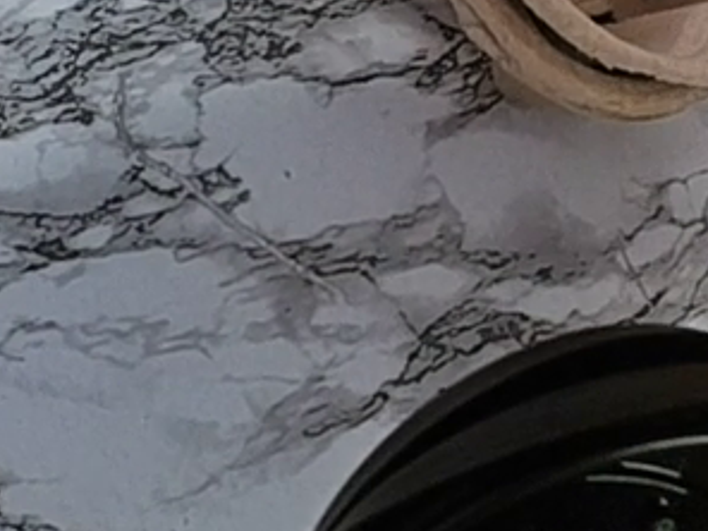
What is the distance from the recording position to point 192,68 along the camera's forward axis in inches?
7.58

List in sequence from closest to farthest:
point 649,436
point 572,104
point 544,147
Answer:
point 649,436 → point 572,104 → point 544,147

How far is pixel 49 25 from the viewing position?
0.611 feet

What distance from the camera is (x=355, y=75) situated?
0.202 m

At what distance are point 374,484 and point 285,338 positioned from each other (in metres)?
0.096

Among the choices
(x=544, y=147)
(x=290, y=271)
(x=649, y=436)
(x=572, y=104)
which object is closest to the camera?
(x=649, y=436)

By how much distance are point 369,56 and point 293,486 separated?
0.109m

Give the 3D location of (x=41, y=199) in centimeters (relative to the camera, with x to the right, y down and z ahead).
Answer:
(-7.2, -1.5, 17.7)

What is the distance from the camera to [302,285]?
7.36 inches

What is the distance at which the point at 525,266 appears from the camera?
201 mm

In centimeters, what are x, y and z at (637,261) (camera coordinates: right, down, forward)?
(7.7, -0.1, 20.9)

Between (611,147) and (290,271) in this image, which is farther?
(611,147)

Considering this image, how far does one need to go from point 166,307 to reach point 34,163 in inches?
1.83

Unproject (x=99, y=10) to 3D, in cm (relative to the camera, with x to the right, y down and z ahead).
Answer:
(-6.4, -6.4, 19.0)

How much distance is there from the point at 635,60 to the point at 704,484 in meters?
0.091

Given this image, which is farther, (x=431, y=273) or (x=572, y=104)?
(x=431, y=273)

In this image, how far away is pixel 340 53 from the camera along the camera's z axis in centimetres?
20.3

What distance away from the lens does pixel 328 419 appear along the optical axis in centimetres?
18.1

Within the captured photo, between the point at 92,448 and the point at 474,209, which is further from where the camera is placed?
the point at 474,209

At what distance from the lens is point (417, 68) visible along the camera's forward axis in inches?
8.14

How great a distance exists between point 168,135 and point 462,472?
13.3 centimetres

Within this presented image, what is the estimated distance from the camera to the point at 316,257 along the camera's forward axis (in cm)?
18.9
